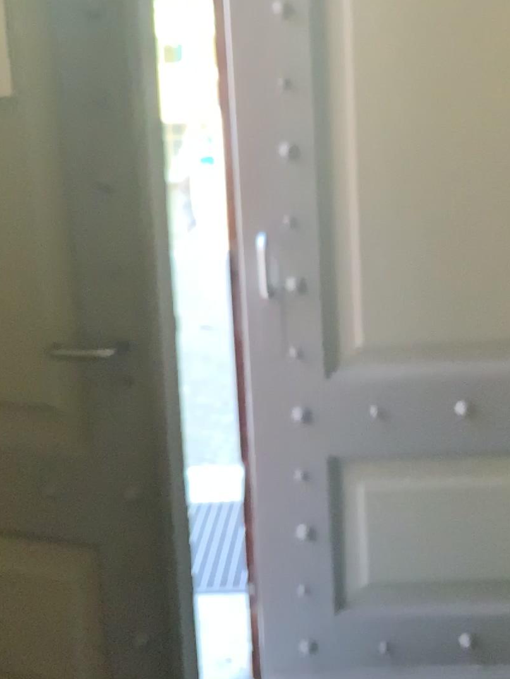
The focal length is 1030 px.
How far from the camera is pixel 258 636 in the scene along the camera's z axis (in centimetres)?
258

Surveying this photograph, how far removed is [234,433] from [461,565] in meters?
0.63

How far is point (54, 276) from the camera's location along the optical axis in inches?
77.6

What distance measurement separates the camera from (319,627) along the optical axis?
8.27 ft

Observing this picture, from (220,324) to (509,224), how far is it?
0.69 meters

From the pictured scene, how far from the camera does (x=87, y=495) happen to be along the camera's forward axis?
2.05 metres

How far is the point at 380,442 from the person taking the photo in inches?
94.1

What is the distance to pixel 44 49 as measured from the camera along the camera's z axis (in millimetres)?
1861

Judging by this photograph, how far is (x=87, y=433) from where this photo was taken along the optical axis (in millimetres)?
2015

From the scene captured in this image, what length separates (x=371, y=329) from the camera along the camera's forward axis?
233 cm

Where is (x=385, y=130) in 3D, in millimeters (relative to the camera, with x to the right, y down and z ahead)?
(287, -459, 2218)

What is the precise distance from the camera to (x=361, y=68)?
219 cm

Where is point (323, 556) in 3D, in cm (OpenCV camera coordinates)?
(17, 52, 248)

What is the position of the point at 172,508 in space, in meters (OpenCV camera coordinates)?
(-0.15, 0.32, 1.95)
